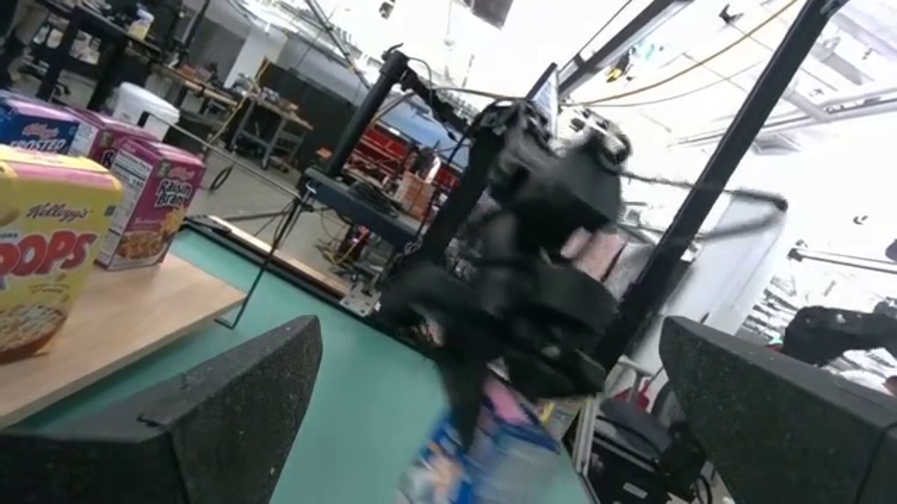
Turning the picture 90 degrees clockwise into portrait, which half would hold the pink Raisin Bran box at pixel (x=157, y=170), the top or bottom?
top
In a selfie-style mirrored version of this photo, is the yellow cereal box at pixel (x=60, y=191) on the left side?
no
